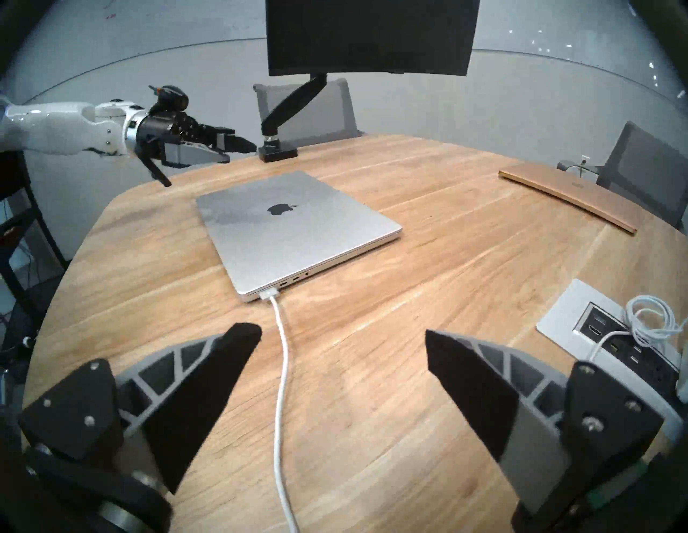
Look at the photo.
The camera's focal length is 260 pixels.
Measure the port at (296, 277) to the spot at (254, 103), straight line.
[A] 182.8 centimetres [B] 126.3 centimetres [C] 87.3 centimetres [D] 60.3 centimetres

[A]

From the camera, how far is the port at (296, 277)?
[A] 27.9 centimetres [B] 51.9 centimetres

[A]

How far is the spot at (254, 103) from where the picture was taken?
[A] 165.4 centimetres [B] 36.7 centimetres [C] 17.3 centimetres [D] 77.9 centimetres

[A]

How far is it from the spot at (296, 378) over to the spot at (155, 266)?
[A] 25.5 centimetres [B] 17.2 centimetres

[A]

How far is the spot at (296, 378) from me, looking through this camera?
[A] 9.4 centimetres [B] 19.8 centimetres

[B]

Straight-line distance, the spot at (226, 342) to the spot at (501, 134)?
[A] 94.0 centimetres [B] 132.6 centimetres [C] 187.2 centimetres [D] 264.3 centimetres

[D]

What is the distance between the spot at (217, 294) and the spot at (171, 272), measured point to point?
[A] 4.0 centimetres [B] 8.9 centimetres [C] 19.4 centimetres [D] 1.9 centimetres

[B]

